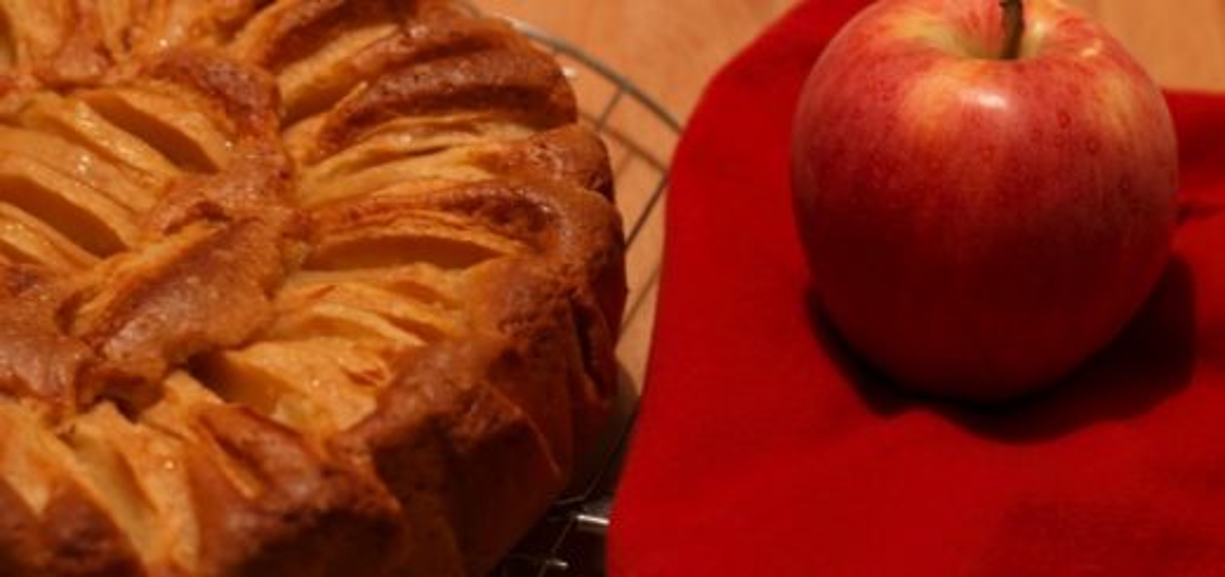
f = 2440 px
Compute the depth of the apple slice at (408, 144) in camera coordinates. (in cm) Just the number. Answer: 52.2
